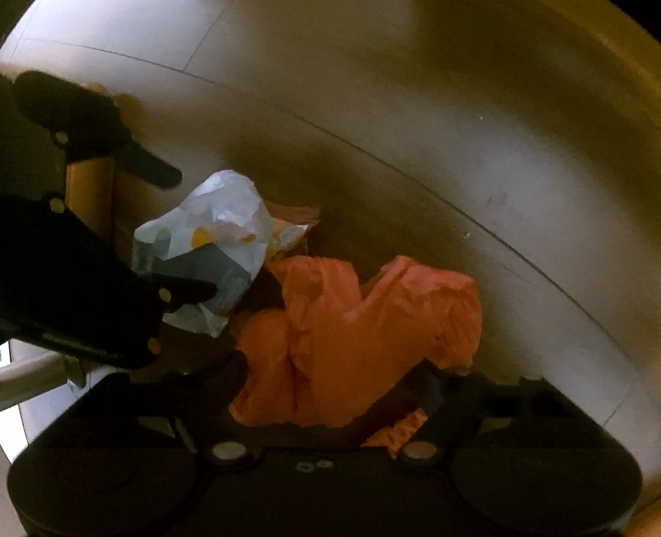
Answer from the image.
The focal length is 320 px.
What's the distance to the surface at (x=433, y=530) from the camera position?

3.5 centimeters

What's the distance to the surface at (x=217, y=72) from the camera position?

19.2 centimeters

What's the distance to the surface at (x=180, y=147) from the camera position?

20.7 centimeters

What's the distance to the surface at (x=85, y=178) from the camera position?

19.7 centimeters

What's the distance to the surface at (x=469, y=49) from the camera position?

14.4 centimeters

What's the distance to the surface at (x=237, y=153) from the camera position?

19.4 centimeters

